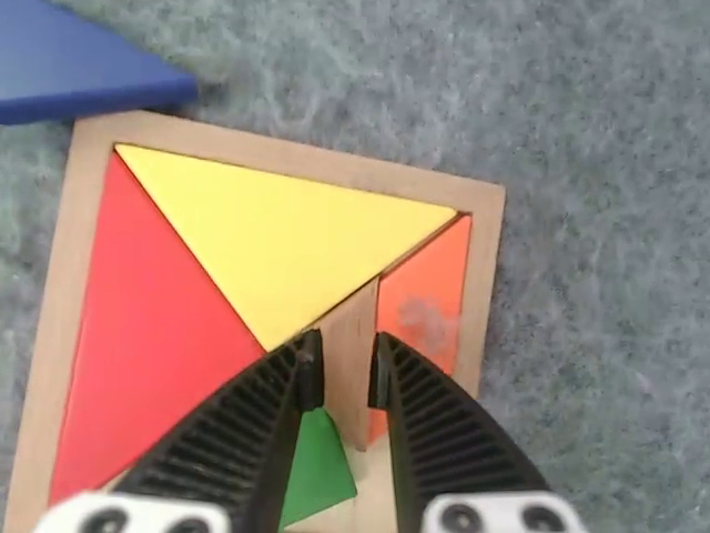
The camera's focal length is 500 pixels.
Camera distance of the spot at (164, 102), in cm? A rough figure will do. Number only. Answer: 14
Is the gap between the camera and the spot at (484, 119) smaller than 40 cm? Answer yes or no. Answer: yes
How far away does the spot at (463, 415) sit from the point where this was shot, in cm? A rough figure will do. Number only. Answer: 10
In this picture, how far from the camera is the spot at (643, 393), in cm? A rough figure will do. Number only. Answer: 17
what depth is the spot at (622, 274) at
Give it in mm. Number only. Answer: 170
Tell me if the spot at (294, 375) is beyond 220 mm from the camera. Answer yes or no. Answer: no
